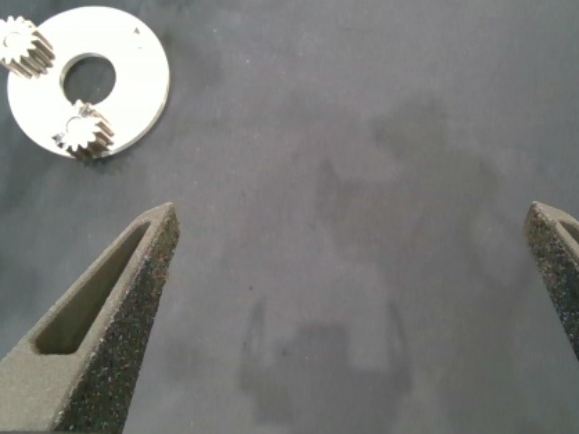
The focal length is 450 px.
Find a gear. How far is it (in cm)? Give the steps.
Position in the image: (21, 50)
Opposite edges: (7, 68), (35, 25)
Apparent size = √((35 − 7)² + (68 − 25)²) = 51 px
True size ≈ 4.2 cm
Distance from the camera = focal length × true size / apparent size = 450 × 4.2 / 51 = 37.1 cm
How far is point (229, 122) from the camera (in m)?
0.382
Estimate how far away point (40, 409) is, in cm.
6.8
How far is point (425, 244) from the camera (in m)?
0.362
